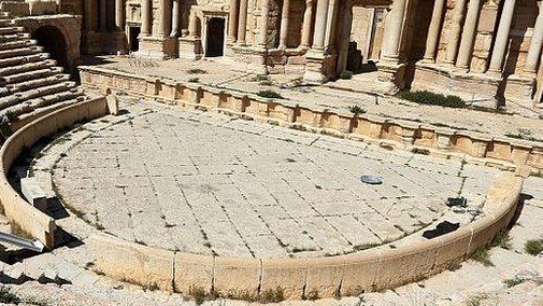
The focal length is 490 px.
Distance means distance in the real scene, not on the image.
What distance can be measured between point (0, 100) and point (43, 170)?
13.8 ft

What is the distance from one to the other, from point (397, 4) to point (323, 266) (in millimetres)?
15705

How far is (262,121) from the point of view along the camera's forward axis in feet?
59.3

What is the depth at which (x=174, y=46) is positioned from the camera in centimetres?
2734

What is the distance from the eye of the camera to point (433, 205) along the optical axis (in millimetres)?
12755

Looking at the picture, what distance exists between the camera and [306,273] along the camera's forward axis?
8398mm

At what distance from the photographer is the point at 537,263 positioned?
10059mm

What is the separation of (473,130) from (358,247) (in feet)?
28.2

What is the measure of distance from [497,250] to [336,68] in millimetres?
14334

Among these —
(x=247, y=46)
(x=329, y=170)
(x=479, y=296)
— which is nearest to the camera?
(x=479, y=296)

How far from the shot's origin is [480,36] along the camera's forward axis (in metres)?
21.8

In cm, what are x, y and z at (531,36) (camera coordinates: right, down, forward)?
(1016, -472, 2115)

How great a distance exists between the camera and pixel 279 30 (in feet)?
84.4

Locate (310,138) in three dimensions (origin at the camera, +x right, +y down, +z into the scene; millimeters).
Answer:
(1211, -516, 16803)

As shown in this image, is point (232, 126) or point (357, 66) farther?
point (357, 66)

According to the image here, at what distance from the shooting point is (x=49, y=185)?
11.6 meters

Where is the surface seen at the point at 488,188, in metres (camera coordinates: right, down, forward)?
(5.68, 0.88, 14.34)

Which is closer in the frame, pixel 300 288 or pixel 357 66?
pixel 300 288

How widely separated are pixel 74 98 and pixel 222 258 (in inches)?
461

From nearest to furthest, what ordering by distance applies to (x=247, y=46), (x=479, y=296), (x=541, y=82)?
1. (x=479, y=296)
2. (x=541, y=82)
3. (x=247, y=46)

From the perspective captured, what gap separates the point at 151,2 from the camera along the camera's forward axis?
26.8 m

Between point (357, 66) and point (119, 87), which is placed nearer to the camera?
point (119, 87)

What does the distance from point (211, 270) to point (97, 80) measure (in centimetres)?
1542
